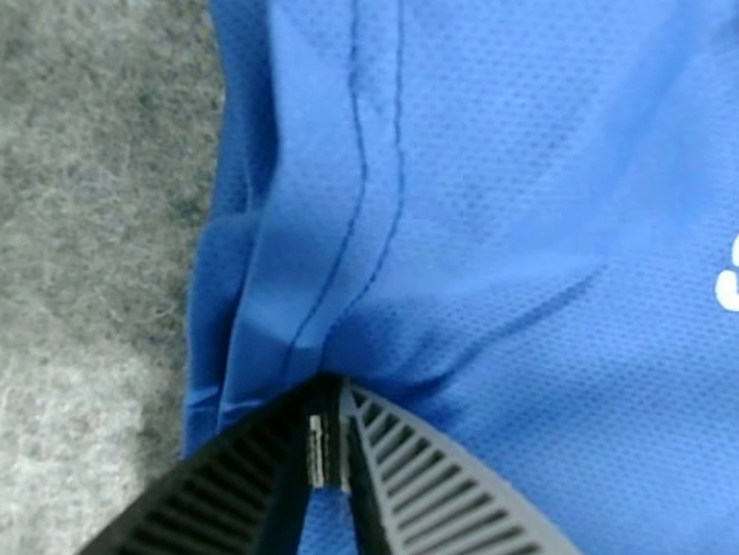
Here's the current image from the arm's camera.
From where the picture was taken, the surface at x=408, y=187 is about 4.6 in away.
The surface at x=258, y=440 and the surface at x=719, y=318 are 3.4 in apart.
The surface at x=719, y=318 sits 5.1 in from the camera.
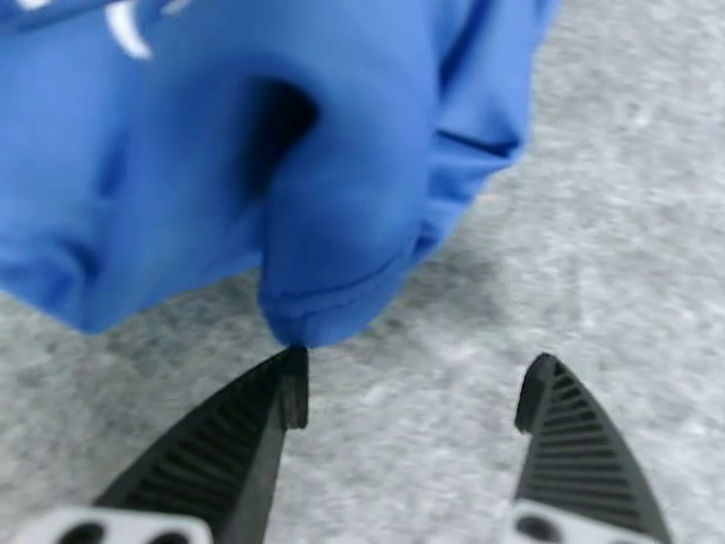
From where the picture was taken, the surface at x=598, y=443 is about 3.5 in away.
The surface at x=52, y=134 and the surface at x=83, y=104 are 0.4 in apart.
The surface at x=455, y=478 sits 5.7 in from the camera.
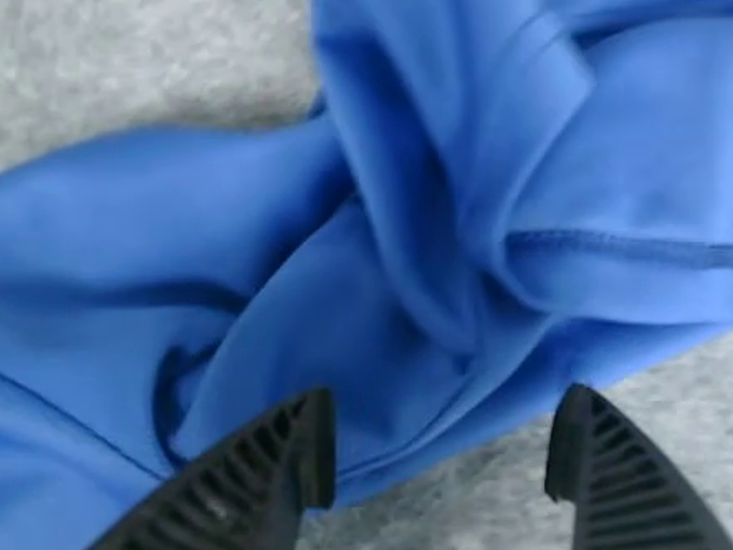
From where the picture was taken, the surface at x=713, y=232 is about 6.4 in away.
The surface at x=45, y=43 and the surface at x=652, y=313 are 7.5 in apart.
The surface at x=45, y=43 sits 9.1 in from the camera.
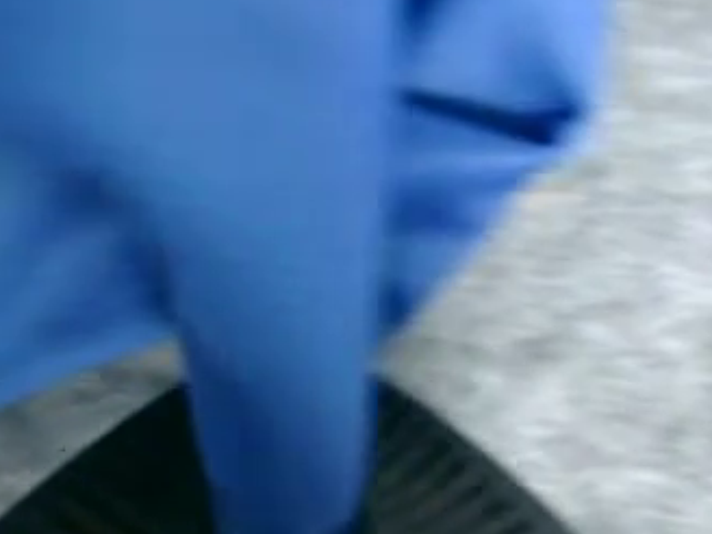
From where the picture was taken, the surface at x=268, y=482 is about 4.6 in away.
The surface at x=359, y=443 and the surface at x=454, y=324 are 1.2 in apart.
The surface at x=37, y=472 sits 5.6 in from the camera.
